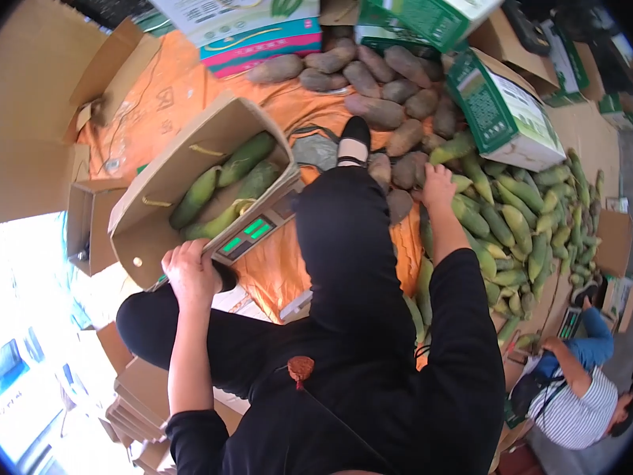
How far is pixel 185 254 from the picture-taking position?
12.81 inches

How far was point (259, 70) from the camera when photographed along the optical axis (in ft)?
1.81

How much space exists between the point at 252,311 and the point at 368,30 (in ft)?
3.03

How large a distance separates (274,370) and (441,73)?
0.87 m

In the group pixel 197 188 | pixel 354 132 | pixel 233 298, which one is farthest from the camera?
pixel 233 298

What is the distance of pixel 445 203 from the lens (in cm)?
44.7

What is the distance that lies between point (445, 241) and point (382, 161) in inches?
13.09

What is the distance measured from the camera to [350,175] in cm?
26.9

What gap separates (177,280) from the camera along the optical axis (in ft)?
1.05

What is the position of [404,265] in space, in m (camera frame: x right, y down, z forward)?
(0.275, 0.086, 0.721)

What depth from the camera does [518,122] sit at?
13.41 inches

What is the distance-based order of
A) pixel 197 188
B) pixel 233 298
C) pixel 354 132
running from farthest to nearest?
pixel 233 298 > pixel 354 132 > pixel 197 188

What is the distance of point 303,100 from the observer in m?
0.63

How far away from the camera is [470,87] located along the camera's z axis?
426 mm

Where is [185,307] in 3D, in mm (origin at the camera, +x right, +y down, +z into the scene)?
(-198, 107, 317)

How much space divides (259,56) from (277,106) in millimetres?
172

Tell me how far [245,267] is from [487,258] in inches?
28.79

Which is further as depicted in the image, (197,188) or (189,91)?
(189,91)

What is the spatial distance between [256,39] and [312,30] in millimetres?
151

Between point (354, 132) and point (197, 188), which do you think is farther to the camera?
point (354, 132)

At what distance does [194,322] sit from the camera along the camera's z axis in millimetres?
314

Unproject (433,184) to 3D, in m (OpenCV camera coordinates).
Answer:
(0.274, -0.124, 0.512)
